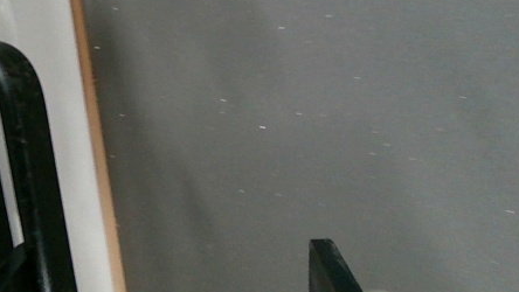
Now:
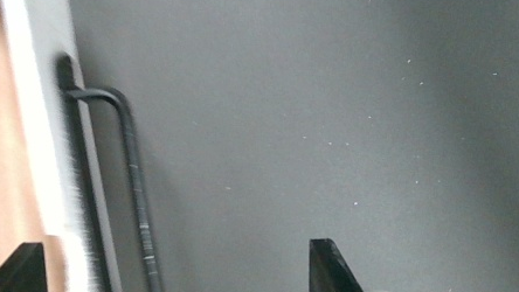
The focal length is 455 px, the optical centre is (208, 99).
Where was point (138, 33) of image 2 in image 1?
out of view
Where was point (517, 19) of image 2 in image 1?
out of view
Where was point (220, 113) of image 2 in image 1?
[514, 87]
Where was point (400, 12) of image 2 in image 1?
out of view
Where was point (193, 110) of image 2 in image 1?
[463, 78]
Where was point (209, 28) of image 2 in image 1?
out of view
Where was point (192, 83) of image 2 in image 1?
[467, 33]
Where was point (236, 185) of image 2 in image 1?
out of view
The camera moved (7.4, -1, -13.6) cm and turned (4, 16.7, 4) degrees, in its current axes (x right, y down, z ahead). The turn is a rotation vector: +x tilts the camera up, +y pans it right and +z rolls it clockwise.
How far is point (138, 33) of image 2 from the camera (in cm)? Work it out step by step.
Match in image 1: out of view, so can't triangulate
Depth ≈ 39.5 cm
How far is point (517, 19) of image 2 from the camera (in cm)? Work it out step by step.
Match in image 1: out of view, so can't triangulate
Depth ≈ 38.9 cm
